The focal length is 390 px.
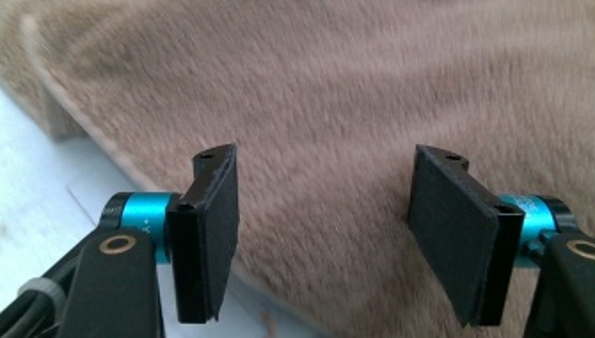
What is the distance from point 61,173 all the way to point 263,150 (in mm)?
86

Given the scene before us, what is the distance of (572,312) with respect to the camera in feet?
0.190

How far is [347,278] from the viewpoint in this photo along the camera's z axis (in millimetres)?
109

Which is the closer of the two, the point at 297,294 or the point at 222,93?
the point at 297,294

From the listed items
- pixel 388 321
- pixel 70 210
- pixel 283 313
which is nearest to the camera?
pixel 388 321

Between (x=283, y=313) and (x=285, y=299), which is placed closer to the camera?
(x=285, y=299)

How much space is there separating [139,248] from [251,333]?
2.93 inches

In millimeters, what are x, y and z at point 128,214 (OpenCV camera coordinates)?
(-35, 9, 79)

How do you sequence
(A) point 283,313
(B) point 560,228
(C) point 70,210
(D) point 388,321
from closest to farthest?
(B) point 560,228 → (D) point 388,321 → (A) point 283,313 → (C) point 70,210

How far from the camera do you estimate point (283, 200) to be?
0.414ft

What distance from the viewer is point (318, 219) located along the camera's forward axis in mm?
119

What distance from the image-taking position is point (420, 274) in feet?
0.361

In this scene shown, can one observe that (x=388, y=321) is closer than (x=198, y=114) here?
Yes

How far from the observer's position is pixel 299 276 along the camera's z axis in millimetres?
107

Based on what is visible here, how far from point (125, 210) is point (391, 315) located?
0.239 ft

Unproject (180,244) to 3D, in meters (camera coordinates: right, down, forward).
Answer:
(-0.022, 0.014, 0.072)

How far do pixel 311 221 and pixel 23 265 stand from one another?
0.106 metres

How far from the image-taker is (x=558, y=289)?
0.205ft

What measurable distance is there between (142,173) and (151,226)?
0.057m

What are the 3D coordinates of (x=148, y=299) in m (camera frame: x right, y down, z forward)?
(-0.021, 0.019, 0.055)

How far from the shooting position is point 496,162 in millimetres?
127

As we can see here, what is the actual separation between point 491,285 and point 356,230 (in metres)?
0.048

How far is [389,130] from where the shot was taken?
14.3 centimetres
